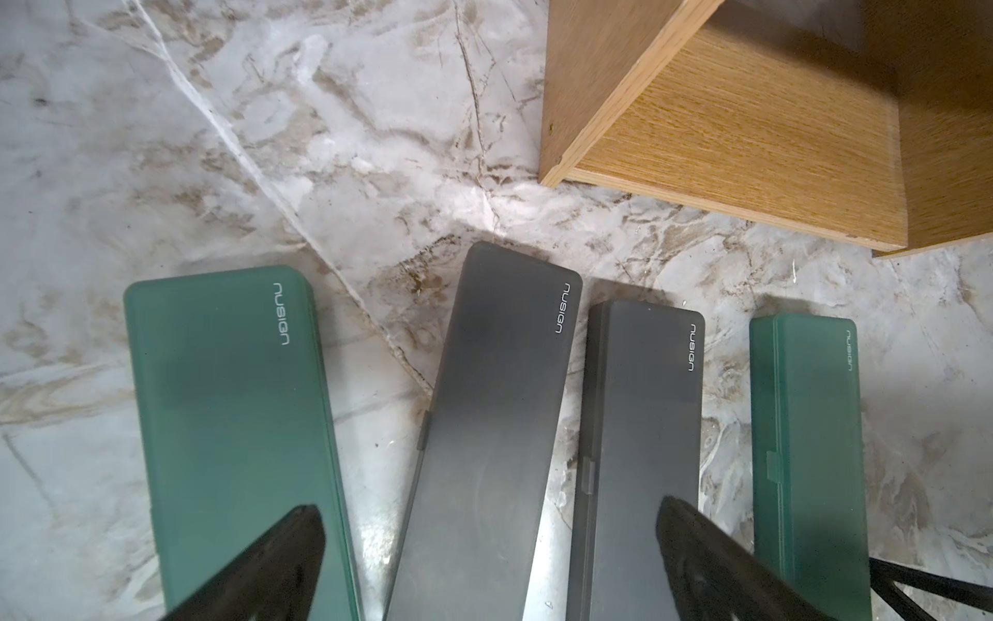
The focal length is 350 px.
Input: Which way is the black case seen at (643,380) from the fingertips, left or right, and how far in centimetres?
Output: right 8.9
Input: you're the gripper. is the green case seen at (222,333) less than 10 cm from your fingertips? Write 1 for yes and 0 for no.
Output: 0
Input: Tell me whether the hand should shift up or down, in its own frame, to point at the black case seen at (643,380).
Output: down
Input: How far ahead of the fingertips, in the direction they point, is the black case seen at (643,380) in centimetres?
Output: 10.6
